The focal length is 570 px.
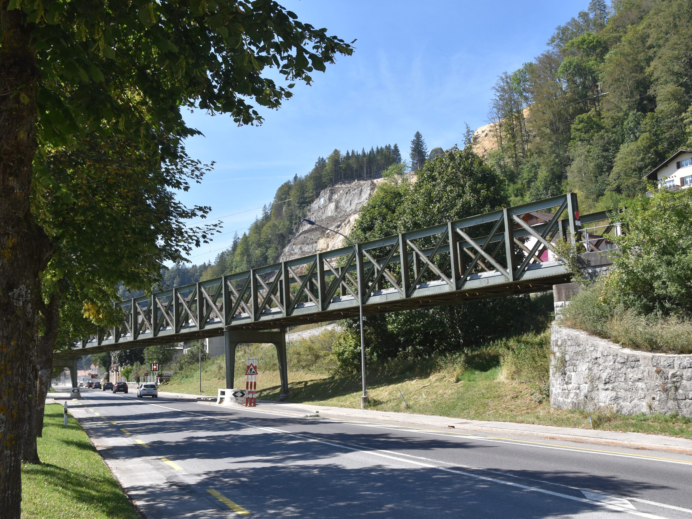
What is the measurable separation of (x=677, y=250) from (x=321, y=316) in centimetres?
1893

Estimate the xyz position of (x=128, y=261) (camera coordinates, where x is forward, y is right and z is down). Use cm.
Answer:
(1069, -415, 3)

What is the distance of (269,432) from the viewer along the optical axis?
57.8 feet

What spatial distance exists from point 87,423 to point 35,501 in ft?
59.1

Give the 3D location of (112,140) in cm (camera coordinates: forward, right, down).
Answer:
(1138, -474, -242)

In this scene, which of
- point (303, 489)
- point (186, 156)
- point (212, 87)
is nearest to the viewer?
point (212, 87)

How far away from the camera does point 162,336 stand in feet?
139

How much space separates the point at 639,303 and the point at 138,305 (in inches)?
1488

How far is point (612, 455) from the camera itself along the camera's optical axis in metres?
11.2

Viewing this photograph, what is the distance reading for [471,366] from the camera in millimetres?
25040

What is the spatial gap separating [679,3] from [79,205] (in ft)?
305

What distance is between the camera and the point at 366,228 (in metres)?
38.0

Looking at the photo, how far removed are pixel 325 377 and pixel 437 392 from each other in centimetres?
1516

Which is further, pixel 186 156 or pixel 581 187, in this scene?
pixel 581 187

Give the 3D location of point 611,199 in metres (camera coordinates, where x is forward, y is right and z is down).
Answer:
(65.61, 30.42, -6.90)

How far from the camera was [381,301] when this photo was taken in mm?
26692

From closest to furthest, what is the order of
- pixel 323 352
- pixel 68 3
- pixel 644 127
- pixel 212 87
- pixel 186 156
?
pixel 68 3 < pixel 212 87 < pixel 186 156 < pixel 323 352 < pixel 644 127

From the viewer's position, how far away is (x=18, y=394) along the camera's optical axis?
4.93 meters

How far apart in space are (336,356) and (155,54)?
29.7 m

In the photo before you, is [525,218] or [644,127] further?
[644,127]

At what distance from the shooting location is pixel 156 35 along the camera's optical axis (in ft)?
18.3

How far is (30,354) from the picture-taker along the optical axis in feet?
17.1

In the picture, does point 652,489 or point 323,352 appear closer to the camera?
point 652,489
